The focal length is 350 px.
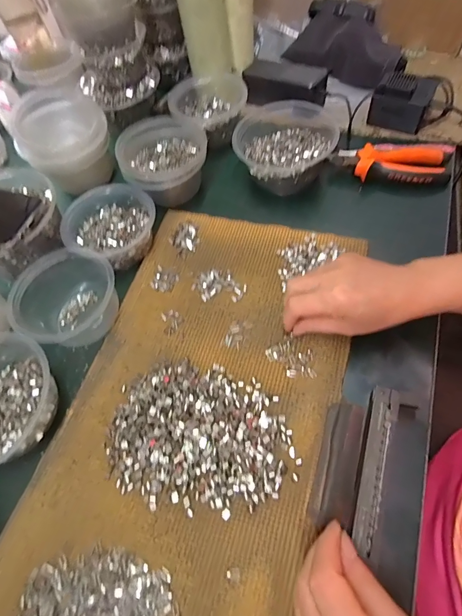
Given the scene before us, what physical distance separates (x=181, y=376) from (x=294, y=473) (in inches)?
5.68

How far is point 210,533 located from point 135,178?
40.5 centimetres

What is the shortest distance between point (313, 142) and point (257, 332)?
281 mm

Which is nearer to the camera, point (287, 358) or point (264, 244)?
point (287, 358)

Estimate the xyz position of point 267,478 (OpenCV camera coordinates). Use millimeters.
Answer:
(32, 151, 304)

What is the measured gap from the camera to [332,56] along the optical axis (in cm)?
55.9

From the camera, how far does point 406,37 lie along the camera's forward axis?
61.6 centimetres

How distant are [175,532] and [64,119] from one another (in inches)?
21.25

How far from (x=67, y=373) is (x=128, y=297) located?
110 mm

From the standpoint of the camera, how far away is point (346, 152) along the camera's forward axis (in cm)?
50.3

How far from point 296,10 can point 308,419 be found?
703 millimetres

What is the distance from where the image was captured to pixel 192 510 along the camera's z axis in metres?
0.300

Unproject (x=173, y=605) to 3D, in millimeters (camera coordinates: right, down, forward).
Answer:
(-45, 233, 269)

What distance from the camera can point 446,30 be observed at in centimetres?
58.3

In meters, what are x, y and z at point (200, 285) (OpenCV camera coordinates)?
(-0.036, -0.026, 0.420)

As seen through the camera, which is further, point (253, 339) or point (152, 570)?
point (253, 339)

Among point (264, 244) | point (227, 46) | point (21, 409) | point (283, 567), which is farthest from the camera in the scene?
point (227, 46)

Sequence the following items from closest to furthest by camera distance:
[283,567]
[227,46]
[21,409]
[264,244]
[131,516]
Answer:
[283,567] < [131,516] < [21,409] < [264,244] < [227,46]

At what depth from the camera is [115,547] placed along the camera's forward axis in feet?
0.962

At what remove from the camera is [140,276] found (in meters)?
0.445

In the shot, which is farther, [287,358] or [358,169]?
[358,169]

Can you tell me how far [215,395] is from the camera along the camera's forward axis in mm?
348

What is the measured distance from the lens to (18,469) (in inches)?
14.00
